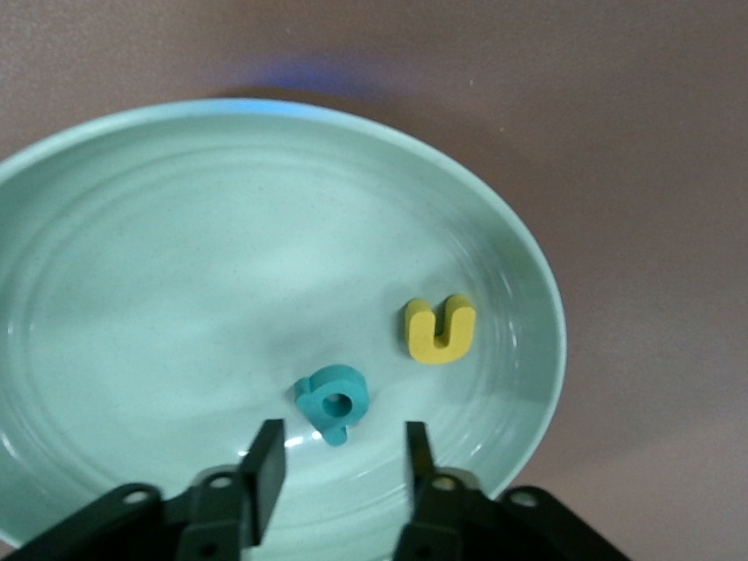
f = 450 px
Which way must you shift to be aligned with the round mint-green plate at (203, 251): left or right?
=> left
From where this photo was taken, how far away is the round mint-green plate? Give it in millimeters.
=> about 135mm
